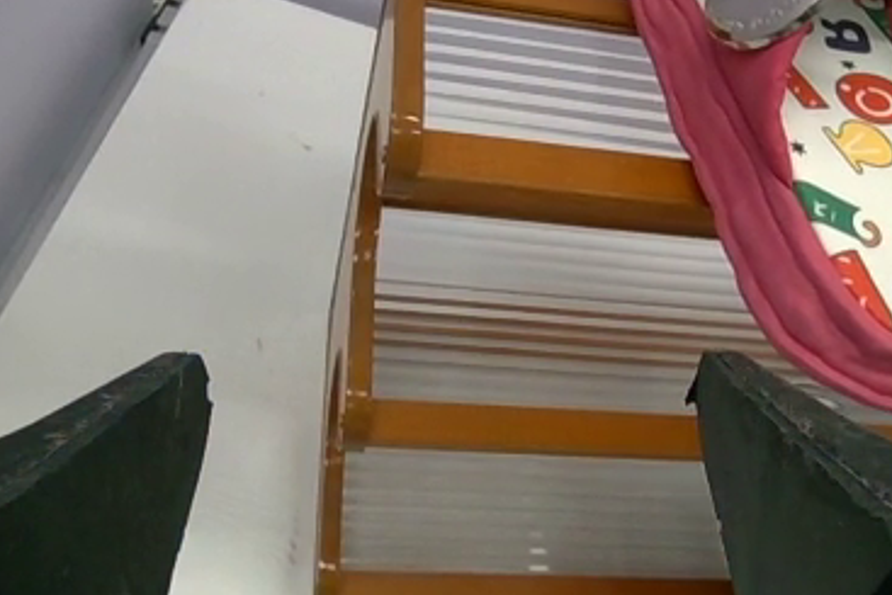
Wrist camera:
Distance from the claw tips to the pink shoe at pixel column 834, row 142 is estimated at 21.0 cm.
